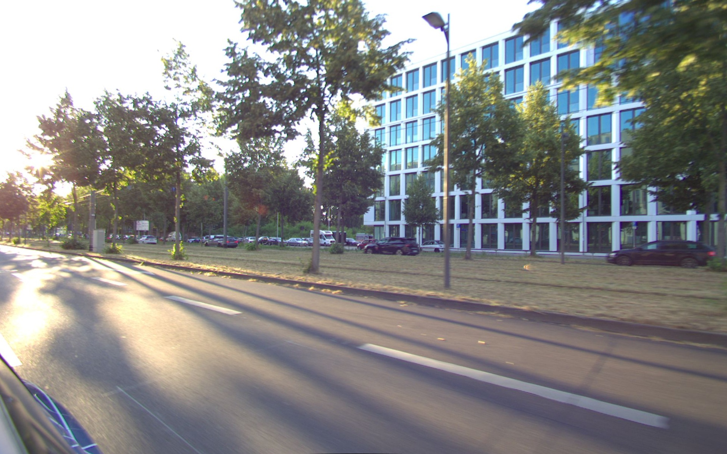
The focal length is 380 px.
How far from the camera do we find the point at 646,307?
645 centimetres

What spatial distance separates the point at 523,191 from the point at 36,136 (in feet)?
126

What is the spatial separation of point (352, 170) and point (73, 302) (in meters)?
18.8

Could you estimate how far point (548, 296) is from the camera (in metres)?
7.79

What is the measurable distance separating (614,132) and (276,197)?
121 feet

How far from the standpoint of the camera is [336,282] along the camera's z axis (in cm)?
992

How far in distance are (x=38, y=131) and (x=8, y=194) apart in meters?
29.5

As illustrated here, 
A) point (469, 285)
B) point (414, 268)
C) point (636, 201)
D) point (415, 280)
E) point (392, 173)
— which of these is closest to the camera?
point (469, 285)

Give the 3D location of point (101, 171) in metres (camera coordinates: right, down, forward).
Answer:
(-16.35, -3.33, 24.10)

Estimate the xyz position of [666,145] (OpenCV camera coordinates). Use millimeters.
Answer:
(12412, -3124, 15205)

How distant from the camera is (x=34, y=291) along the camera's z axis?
993 cm

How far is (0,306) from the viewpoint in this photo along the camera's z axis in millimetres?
7845

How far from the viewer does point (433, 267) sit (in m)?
16.8

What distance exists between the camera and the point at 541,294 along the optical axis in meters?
8.05

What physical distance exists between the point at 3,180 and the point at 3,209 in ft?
13.2

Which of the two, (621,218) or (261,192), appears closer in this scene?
(261,192)

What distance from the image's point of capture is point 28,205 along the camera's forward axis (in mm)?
50504

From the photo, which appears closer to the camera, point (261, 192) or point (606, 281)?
point (606, 281)

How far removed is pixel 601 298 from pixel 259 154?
29007 mm

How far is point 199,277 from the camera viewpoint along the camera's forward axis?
12.8 meters

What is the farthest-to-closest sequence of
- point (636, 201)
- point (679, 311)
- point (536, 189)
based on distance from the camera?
point (636, 201) → point (536, 189) → point (679, 311)

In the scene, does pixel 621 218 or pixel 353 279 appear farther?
pixel 621 218

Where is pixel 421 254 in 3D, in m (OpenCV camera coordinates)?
(4.18, 1.85, 24.87)
